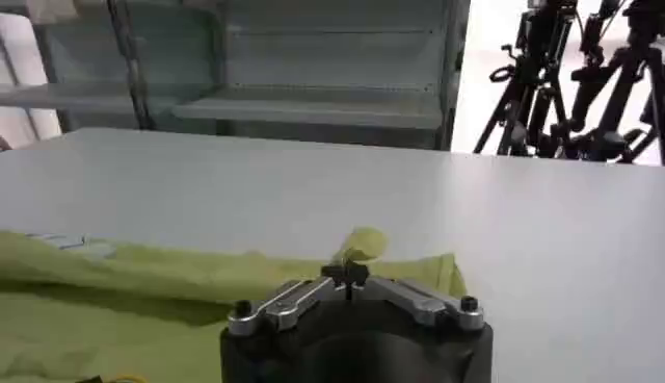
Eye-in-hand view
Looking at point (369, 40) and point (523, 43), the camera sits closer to point (523, 43).
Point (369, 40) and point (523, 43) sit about 20.6 inches from each other.
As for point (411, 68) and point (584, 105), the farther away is point (411, 68).
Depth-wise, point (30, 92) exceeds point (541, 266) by 47.3 inches.
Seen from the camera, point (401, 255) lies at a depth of 12.2 inches.
